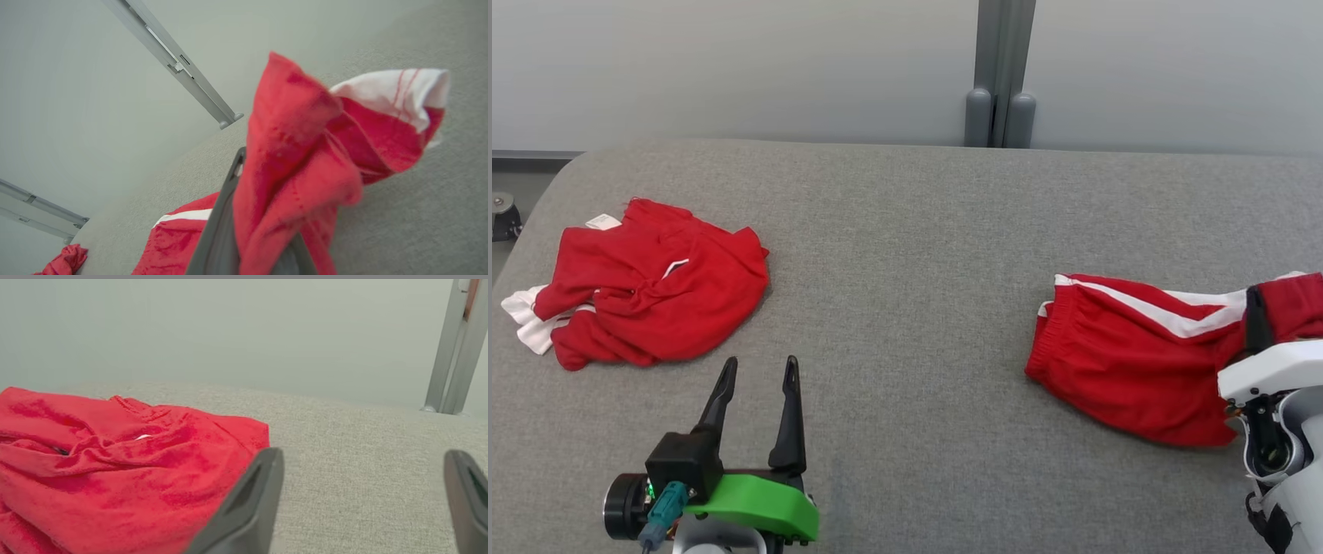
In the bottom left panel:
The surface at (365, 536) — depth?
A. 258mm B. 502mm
A
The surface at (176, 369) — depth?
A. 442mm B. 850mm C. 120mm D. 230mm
B
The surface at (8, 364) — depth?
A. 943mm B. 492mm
A
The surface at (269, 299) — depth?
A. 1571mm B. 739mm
B
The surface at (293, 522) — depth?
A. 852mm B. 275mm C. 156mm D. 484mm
B
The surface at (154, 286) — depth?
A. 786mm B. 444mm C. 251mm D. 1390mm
A
